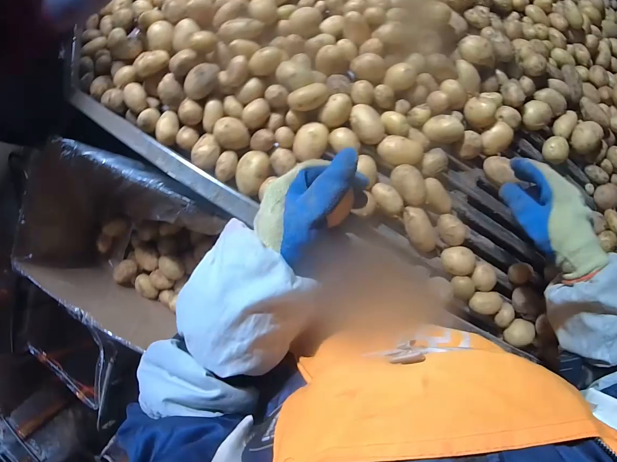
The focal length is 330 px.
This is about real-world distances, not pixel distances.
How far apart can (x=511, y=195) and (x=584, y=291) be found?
0.143 m

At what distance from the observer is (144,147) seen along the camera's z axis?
414 mm

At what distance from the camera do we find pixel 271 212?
11.51 inches

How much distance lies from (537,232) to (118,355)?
2.392ft

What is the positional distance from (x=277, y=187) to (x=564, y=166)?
51.6 cm

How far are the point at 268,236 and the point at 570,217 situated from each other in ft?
1.014

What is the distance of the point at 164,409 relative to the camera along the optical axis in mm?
250

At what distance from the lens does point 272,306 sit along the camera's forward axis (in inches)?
10.51

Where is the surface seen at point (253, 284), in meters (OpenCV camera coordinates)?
(-0.045, 0.043, 0.260)

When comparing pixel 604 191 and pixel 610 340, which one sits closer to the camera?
pixel 610 340

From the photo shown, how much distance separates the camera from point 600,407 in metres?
0.157

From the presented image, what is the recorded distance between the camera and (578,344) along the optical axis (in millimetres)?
250

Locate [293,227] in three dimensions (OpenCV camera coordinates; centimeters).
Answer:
(-1.2, -0.3, 27.4)

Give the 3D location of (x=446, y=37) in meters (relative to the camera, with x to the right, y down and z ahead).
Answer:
(0.202, -0.295, 0.402)

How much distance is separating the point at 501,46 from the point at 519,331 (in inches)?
17.49

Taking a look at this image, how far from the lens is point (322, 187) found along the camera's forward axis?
0.904ft

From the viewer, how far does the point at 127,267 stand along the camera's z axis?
63.9cm

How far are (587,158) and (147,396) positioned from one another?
2.364ft

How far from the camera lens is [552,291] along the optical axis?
28.4 cm
